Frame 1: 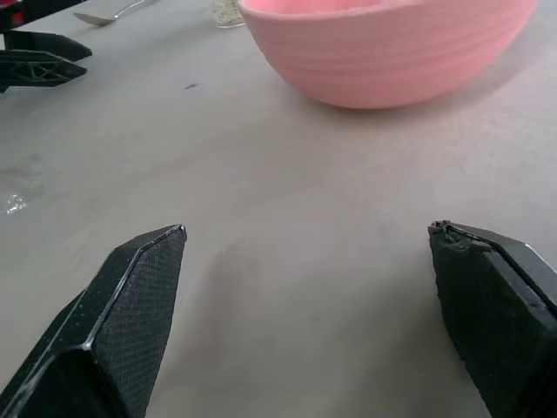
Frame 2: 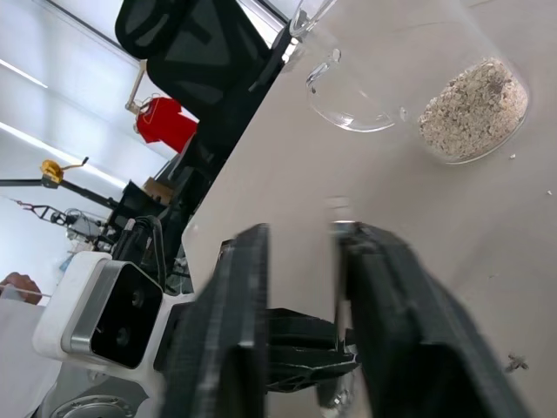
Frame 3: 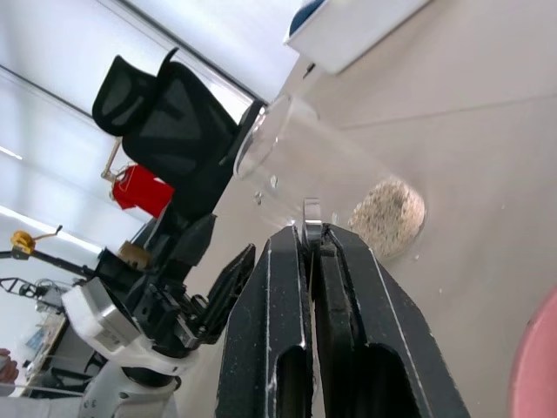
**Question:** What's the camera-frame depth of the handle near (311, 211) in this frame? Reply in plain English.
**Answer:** I'd say 8.8cm.

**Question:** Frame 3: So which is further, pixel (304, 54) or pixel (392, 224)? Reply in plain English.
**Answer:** pixel (304, 54)

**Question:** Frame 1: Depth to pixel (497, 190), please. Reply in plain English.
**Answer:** The camera is 11.3cm from pixel (497, 190).

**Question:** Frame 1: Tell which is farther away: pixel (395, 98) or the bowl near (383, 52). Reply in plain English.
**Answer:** I'd go with pixel (395, 98).

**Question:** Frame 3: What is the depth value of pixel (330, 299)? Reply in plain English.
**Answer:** Maybe 6.4cm.

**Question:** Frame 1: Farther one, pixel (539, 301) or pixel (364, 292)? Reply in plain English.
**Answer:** I think pixel (364, 292).

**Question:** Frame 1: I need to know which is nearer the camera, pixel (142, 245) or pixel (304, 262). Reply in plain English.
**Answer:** That would be pixel (142, 245).

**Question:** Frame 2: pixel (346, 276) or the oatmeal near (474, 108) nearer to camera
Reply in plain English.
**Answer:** Pixel (346, 276) is closest.

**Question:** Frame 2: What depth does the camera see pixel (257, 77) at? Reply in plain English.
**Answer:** Somewhere near 86.4cm.

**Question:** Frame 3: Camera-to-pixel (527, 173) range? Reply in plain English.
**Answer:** Looks like 18.2cm.

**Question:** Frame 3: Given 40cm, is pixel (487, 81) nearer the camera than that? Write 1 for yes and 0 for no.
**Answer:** 1

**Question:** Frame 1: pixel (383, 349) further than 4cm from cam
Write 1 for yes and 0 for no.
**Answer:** 1

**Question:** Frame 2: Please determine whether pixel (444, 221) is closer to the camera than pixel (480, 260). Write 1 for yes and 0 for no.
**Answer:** 0

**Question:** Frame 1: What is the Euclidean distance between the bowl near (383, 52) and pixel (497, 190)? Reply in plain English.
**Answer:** It's about 6.3cm.

